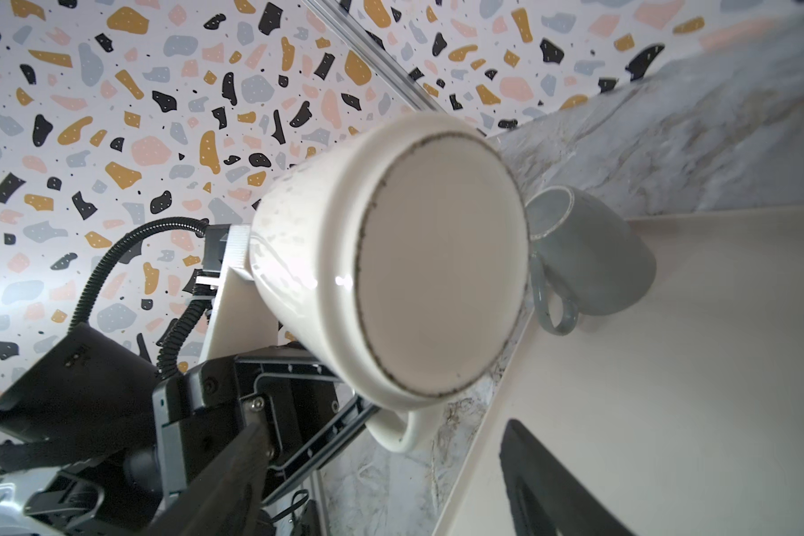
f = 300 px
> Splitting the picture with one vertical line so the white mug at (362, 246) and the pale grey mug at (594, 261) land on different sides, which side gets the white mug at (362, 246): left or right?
Left.
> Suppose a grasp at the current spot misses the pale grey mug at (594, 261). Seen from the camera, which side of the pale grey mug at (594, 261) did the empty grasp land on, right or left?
Left.
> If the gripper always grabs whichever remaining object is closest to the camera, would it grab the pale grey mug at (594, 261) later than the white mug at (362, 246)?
Yes.
